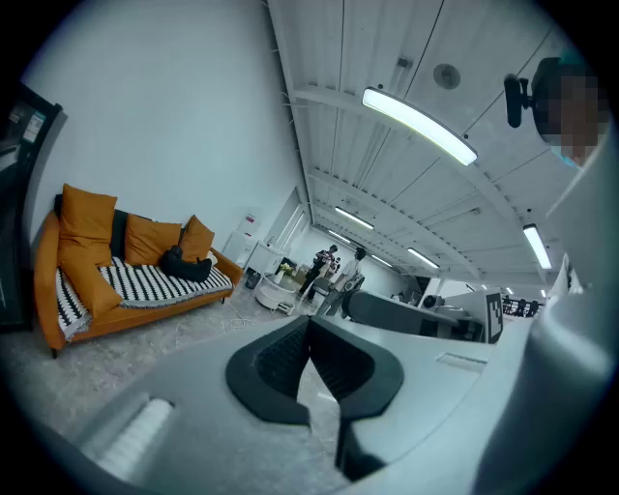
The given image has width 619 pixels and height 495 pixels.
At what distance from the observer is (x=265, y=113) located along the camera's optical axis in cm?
143.6

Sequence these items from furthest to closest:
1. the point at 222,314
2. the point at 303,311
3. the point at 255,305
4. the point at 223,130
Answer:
the point at 303,311
the point at 255,305
the point at 222,314
the point at 223,130

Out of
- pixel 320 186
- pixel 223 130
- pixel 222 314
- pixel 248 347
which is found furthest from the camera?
pixel 320 186

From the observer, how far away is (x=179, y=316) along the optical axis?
100.6cm

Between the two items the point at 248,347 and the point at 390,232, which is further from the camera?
the point at 390,232

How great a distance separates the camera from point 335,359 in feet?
0.248

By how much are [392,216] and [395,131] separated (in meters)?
2.009

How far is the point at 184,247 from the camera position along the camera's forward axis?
3.996 ft

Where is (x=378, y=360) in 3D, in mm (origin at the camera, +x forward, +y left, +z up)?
(53, -33, -53)

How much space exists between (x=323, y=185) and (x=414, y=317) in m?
4.053

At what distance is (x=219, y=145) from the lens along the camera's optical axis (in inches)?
47.15

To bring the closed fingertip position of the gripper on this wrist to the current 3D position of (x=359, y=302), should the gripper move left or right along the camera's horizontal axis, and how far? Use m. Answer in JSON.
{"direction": "right", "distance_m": 0.035}

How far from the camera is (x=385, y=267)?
5.937 m

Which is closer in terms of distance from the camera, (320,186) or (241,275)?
(241,275)

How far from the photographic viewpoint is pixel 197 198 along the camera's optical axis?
1.315 m

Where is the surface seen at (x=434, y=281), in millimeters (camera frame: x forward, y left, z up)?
(4618, -5042, -1429)

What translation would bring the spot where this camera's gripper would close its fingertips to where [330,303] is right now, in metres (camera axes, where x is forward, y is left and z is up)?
(2.678, -0.456, -1.094)

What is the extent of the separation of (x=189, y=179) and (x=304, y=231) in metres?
5.197

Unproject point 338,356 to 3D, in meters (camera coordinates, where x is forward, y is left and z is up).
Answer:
(0.073, -0.019, -0.065)

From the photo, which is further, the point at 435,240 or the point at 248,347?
the point at 435,240

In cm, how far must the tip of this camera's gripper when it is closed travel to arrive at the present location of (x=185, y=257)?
164.5

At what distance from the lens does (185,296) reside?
0.867 meters

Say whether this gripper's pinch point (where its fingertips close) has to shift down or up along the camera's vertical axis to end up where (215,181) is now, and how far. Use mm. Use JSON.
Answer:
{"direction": "up", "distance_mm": 782}

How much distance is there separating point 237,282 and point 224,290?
0.240 metres

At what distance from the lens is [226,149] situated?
1.311 m

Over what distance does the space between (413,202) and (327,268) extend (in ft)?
8.058

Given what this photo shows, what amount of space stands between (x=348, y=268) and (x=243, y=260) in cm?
183.4
